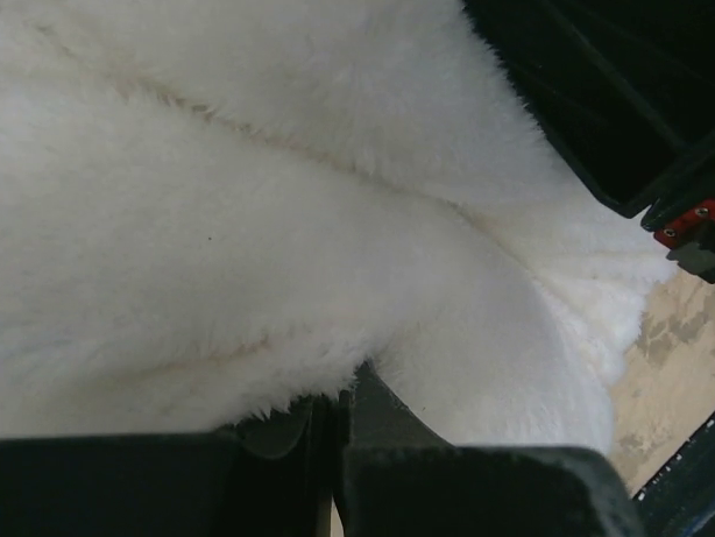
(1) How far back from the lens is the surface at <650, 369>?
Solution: Around 34.6 centimetres.
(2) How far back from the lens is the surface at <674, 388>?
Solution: Around 35.6 centimetres.
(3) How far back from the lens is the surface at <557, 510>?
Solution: Around 3.0 centimetres.
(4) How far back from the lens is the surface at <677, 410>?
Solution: Around 35.9 centimetres.
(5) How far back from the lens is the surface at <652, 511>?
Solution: Around 35.4 centimetres.
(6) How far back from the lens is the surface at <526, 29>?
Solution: Around 9.3 centimetres.
